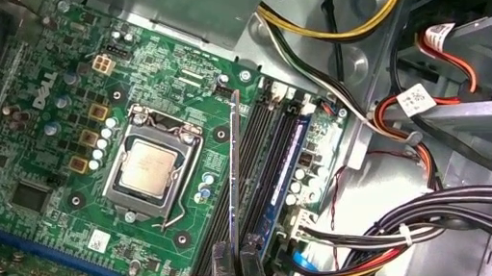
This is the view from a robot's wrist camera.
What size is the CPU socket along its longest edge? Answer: ~7.1cm
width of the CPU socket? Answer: ~5.0cm
